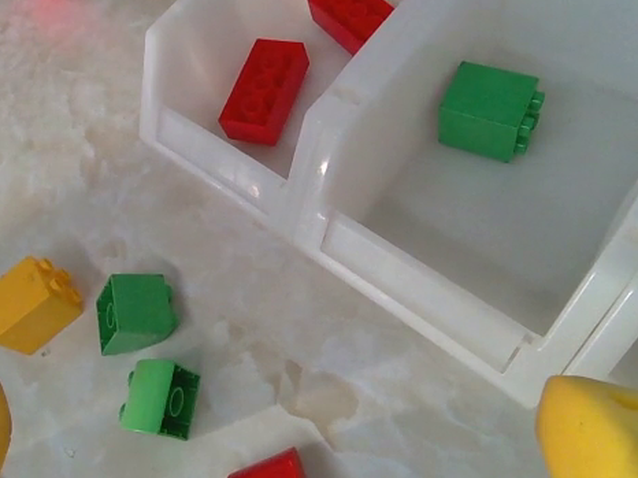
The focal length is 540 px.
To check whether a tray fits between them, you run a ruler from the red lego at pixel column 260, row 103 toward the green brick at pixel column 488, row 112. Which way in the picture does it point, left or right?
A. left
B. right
B
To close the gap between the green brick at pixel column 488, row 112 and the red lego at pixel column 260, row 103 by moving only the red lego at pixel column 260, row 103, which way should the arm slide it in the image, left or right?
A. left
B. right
B
